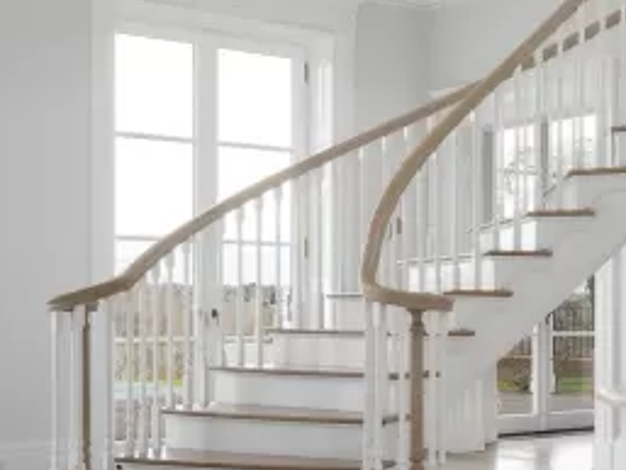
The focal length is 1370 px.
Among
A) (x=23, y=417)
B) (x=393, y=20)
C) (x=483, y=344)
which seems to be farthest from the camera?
(x=393, y=20)

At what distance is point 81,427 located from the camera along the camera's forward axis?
5.25 meters

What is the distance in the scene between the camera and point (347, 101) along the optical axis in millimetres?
8478

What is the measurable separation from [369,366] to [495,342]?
36.1 inches

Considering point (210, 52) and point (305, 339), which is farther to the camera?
point (210, 52)

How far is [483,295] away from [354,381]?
0.61 m

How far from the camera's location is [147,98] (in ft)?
25.7

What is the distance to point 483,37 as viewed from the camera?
331 inches

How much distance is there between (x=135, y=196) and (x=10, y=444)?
1541 mm

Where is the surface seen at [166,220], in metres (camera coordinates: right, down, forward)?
(-0.83, -0.08, 7.86)

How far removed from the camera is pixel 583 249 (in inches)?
216

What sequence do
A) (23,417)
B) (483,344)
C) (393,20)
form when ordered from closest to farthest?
(483,344)
(23,417)
(393,20)

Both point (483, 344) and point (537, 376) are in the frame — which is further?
point (537, 376)

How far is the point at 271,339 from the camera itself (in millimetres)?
6285

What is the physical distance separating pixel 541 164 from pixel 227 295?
248cm

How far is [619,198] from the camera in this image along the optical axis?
540 cm

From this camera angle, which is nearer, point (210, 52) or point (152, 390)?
point (152, 390)

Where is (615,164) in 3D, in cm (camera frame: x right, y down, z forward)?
(120, -28, 541)

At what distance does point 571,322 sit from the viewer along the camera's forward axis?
9357 millimetres

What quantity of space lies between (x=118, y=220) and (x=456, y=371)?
2781 millimetres

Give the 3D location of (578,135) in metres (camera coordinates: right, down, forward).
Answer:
(1.09, -0.41, 5.61)

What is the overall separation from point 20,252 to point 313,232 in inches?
73.5

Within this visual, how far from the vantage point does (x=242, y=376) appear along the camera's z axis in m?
5.76
